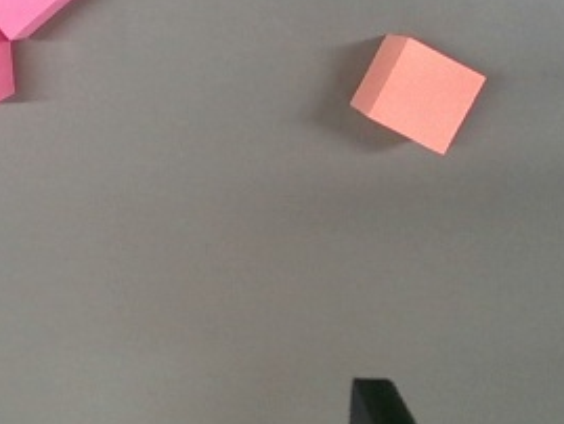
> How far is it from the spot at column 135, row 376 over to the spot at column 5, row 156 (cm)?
~20.7 cm.
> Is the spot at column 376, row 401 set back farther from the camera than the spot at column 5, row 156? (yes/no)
No.
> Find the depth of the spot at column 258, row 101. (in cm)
~62.0 cm.
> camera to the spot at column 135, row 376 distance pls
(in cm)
~66.6 cm.
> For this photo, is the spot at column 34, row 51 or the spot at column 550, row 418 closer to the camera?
The spot at column 34, row 51.
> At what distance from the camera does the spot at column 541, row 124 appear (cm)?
~64.8 cm.
